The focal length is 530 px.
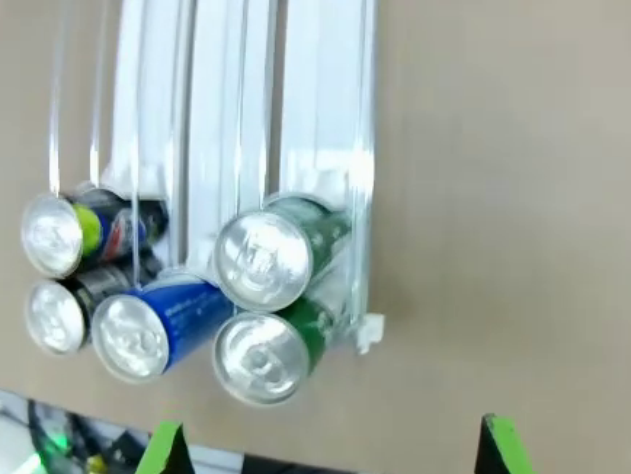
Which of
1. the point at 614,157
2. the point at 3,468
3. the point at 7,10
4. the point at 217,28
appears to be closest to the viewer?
the point at 614,157

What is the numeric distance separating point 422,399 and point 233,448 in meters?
0.17

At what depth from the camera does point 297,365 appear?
259 millimetres

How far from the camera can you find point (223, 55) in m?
0.39

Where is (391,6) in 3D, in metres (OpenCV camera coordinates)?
(0.054, -0.169, 0.360)

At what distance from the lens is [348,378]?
0.40 metres

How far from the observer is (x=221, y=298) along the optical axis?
1.132ft

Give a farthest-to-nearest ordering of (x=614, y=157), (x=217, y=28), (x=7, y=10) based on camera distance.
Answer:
(x=7, y=10)
(x=217, y=28)
(x=614, y=157)

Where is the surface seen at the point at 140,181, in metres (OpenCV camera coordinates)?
(-0.142, -0.046, 0.412)

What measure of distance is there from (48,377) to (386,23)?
17.88 inches

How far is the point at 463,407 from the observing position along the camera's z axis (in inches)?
15.14

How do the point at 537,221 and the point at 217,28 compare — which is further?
the point at 217,28

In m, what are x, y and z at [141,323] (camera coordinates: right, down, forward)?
(-0.096, 0.047, 0.278)

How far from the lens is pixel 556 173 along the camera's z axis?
34.7cm

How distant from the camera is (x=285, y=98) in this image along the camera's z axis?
0.38 meters

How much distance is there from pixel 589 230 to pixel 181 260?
1.033ft

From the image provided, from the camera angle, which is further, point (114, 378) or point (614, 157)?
point (114, 378)

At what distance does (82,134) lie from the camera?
43.4cm

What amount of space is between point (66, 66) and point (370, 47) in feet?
0.91

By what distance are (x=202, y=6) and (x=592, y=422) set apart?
452 mm

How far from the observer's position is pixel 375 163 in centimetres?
37.6

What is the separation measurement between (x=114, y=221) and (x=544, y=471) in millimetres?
381
